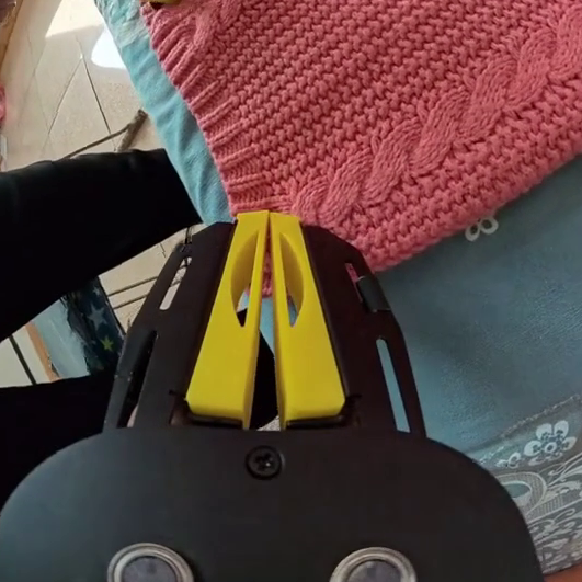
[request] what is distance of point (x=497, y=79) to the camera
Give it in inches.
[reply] 3.8 in
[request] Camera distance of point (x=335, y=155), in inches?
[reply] 5.6 in
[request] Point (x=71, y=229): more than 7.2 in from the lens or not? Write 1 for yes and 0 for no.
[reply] 1
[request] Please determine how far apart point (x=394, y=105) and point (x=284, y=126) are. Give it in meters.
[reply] 0.057 m
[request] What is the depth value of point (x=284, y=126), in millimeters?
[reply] 143 mm
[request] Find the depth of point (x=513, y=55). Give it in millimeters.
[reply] 89 mm
